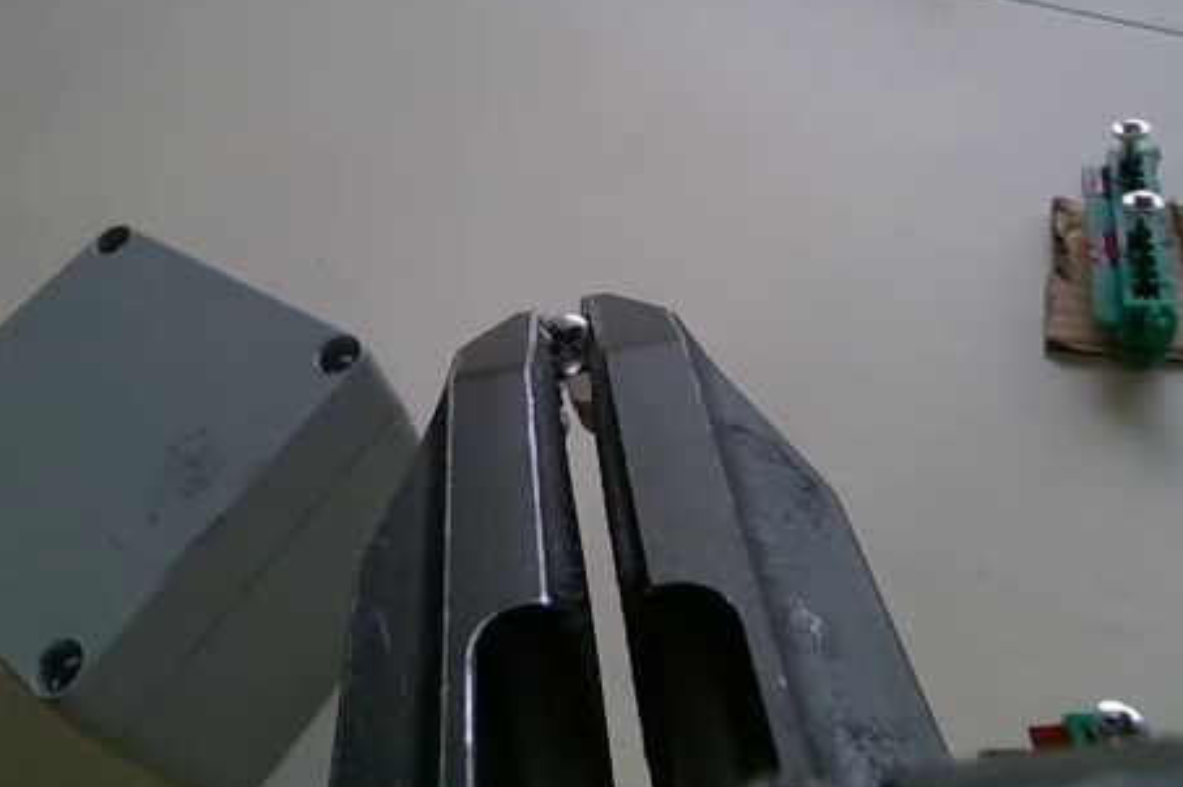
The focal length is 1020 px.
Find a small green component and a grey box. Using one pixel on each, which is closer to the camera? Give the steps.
Small green component: at (1132, 267), depth ≈ 19.8 cm
Grey box: at (142, 493), depth ≈ 15.5 cm
Depths: 15.5 < 19.8
Closer to the camera: grey box
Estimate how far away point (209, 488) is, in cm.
15.3
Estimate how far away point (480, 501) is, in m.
0.07
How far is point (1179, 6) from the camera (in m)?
0.26
